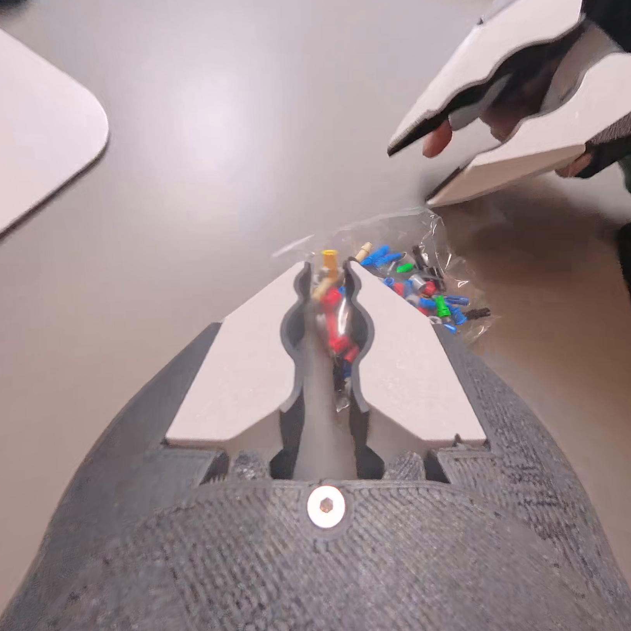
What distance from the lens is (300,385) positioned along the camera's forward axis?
79mm

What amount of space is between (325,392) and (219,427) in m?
0.09

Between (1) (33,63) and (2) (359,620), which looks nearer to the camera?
(2) (359,620)

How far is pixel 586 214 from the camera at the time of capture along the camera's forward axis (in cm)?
24.9

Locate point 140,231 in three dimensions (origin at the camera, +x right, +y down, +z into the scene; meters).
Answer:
(-0.082, -0.040, 0.147)

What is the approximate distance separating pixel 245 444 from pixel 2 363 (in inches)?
4.58

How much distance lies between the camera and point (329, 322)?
0.502ft

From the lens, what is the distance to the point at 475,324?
187 mm

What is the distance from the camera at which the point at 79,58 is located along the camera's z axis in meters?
0.16

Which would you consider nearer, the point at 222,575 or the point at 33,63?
the point at 222,575

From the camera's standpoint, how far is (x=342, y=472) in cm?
14.8

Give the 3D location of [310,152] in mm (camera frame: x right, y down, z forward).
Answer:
(-3, -101, 185)

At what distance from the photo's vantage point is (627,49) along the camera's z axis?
0.409 ft

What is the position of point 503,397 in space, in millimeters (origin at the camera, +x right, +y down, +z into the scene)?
(44, 19, 73)

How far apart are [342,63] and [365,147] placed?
0.07 meters

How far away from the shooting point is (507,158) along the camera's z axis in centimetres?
12.6

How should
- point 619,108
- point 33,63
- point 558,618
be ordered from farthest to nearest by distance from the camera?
1. point 33,63
2. point 619,108
3. point 558,618

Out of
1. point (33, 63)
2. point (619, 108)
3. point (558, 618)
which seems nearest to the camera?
point (558, 618)

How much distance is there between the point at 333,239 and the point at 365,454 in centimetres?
11.2

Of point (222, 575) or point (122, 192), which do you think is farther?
point (122, 192)

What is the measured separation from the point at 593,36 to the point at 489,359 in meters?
0.17

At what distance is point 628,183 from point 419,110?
0.746ft

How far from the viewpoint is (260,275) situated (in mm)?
158
